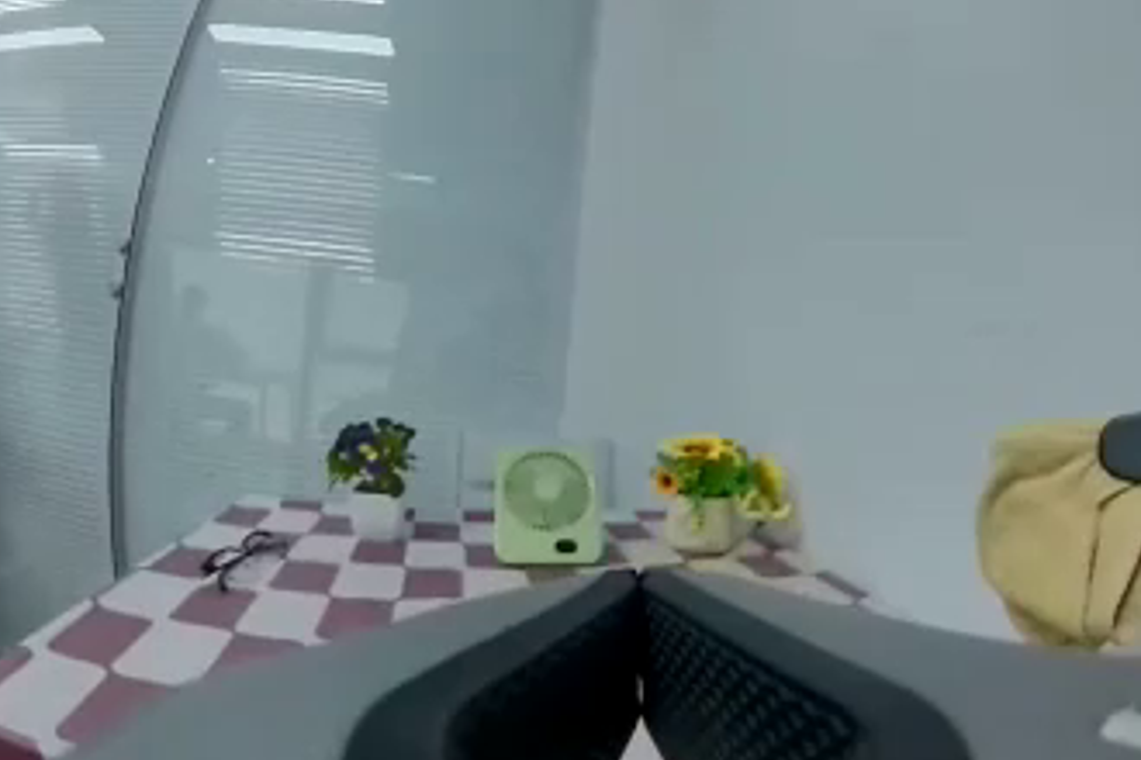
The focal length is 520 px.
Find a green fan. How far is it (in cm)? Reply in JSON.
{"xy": [541, 499], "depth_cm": 62.8}
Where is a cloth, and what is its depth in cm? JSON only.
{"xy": [1073, 530], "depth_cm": 17.5}
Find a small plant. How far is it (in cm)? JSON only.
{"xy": [371, 471], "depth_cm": 58.1}
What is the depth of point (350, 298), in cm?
108.9
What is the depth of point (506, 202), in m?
1.20
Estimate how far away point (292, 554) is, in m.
0.51
